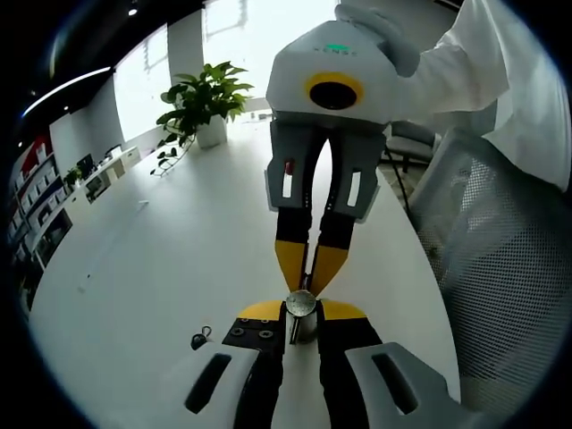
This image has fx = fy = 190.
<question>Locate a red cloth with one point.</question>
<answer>I can't answer that: there isn't a red cloth in the photo.</answer>
<question>Give me the direct distance from the surface at [418, 191] to the potted plant seen at [204, 98]. Roughly is fine.</question>
<answer>29 inches</answer>
